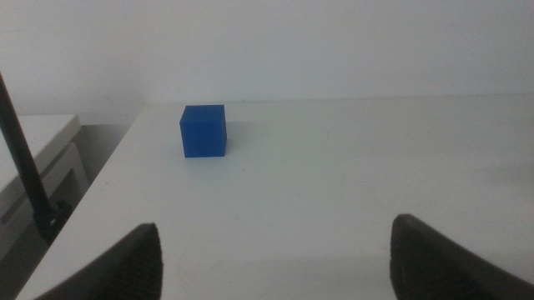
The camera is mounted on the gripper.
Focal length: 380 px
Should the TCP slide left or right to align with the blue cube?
left
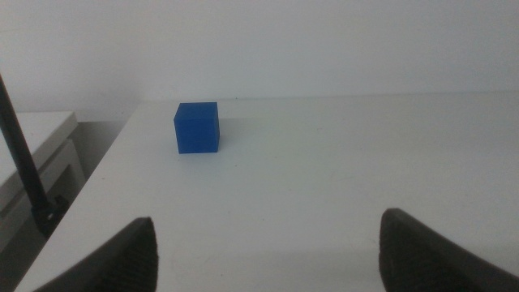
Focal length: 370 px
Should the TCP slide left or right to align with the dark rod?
left
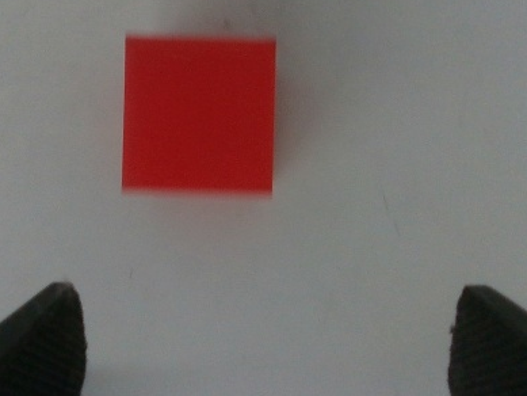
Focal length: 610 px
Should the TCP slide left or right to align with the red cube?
left
